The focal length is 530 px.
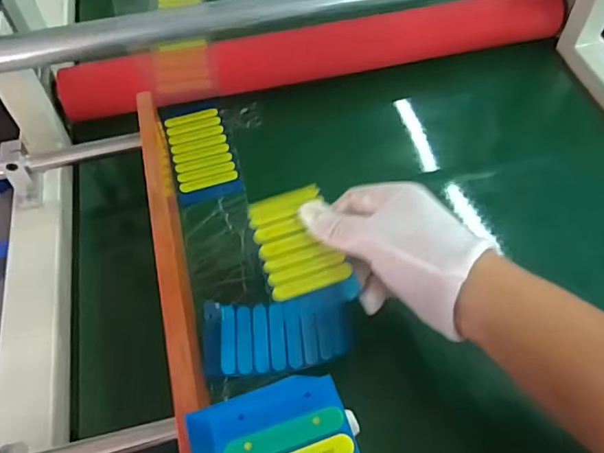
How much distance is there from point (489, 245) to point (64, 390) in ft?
0.981

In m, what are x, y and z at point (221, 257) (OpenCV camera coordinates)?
(-0.065, 0.024, 0.422)

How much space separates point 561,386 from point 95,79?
451 millimetres

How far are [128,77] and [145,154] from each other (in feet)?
0.455

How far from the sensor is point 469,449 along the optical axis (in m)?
0.457

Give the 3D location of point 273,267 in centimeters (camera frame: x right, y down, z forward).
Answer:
(-1.9, 2.7, 34.4)

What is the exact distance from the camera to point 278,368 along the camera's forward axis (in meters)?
0.368

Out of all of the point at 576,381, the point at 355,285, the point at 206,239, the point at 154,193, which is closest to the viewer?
the point at 576,381

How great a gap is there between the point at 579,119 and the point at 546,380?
0.428m

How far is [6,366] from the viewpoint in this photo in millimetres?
360

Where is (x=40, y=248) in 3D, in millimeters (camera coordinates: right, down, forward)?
(-208, 18, 418)

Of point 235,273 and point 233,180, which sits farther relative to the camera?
point 233,180

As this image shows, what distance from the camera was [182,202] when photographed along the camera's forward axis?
0.452 meters

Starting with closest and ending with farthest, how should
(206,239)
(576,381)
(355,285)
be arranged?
1. (576,381)
2. (355,285)
3. (206,239)

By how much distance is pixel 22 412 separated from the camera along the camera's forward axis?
0.343 metres

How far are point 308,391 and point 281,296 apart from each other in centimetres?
10.3

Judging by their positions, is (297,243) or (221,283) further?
(221,283)

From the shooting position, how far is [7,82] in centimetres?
43.0

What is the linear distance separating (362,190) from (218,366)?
156 millimetres

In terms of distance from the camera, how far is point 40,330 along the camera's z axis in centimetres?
37.4

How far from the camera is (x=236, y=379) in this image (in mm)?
363

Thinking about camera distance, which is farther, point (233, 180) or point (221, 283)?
point (233, 180)

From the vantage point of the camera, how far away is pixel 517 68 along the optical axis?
2.029 ft
